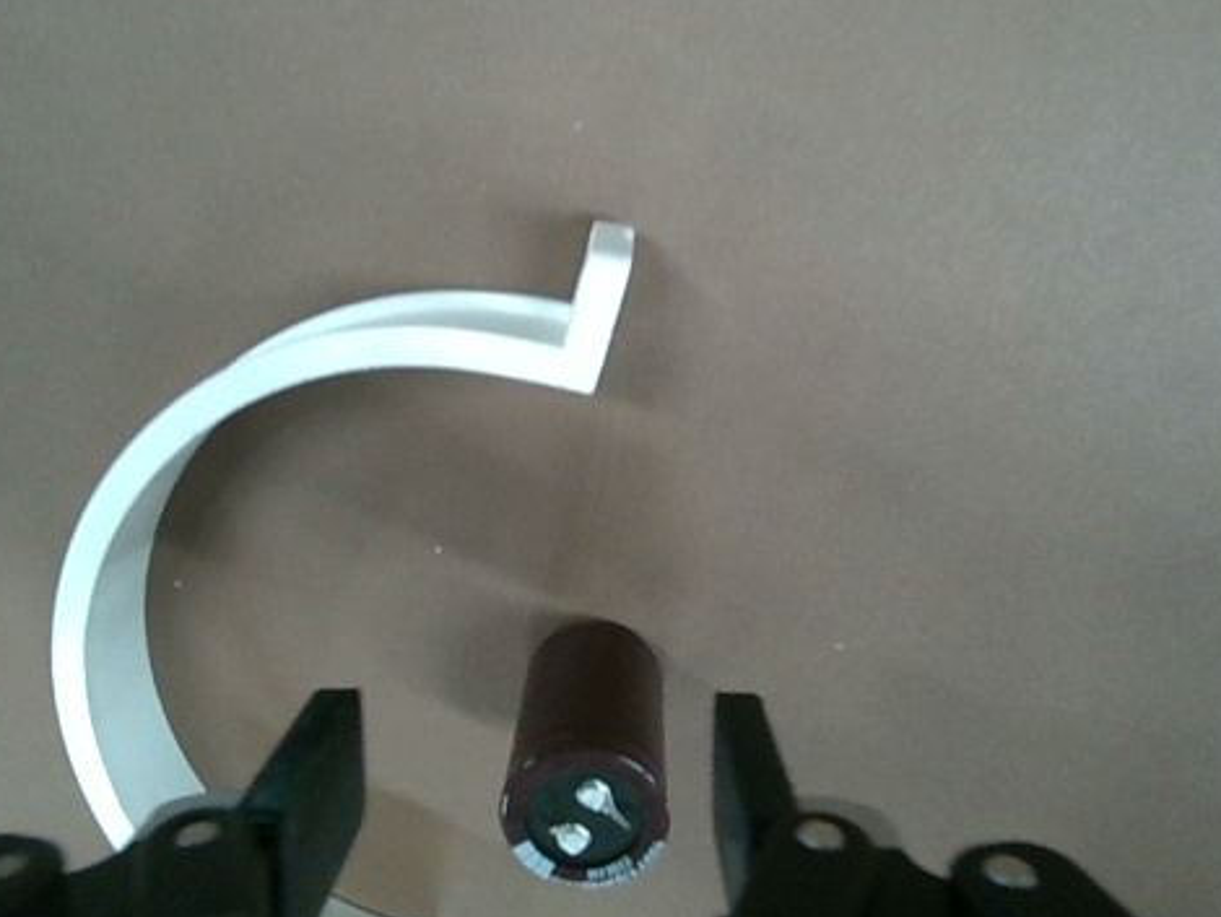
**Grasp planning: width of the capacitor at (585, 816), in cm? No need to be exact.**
It measures about 3 cm.

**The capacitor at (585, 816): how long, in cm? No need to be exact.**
Around 5 cm, longest side.

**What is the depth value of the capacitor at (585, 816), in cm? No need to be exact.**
Approximately 17 cm.

